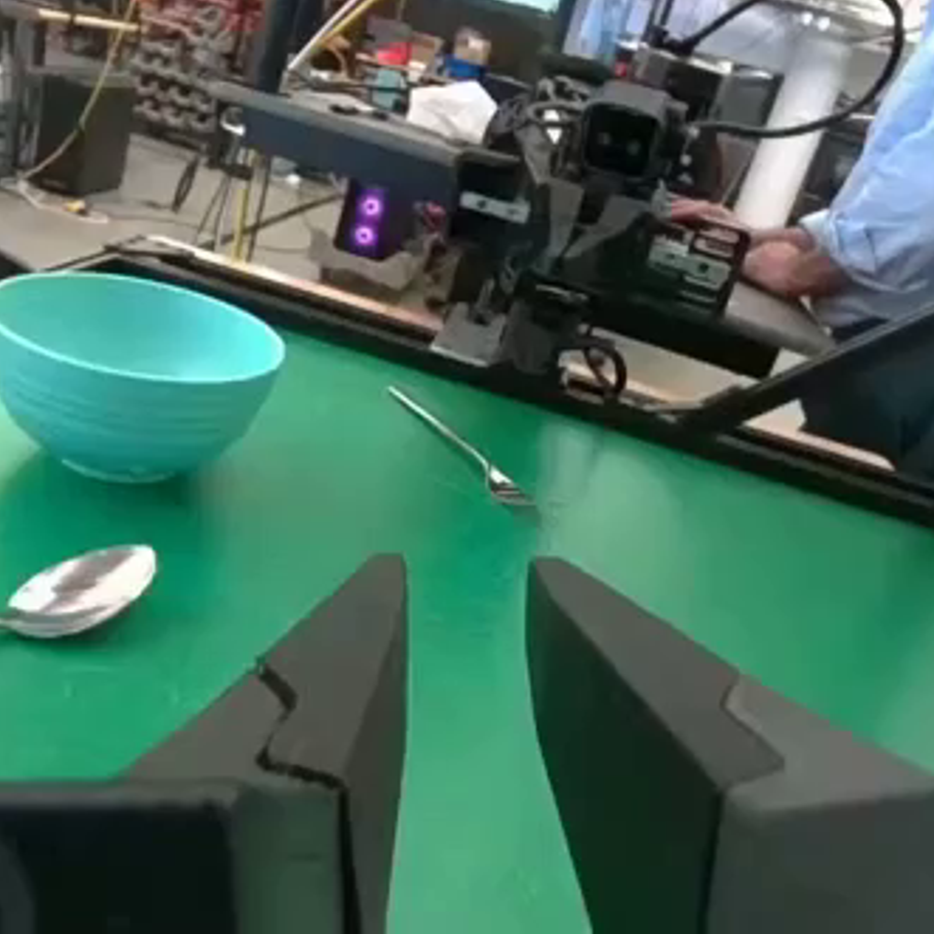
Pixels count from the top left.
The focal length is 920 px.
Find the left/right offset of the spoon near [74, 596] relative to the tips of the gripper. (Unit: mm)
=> 140 mm to the left
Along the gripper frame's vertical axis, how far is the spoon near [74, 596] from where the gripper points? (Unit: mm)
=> 136 mm down
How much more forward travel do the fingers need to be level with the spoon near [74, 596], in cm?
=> Roughly 23.4 cm
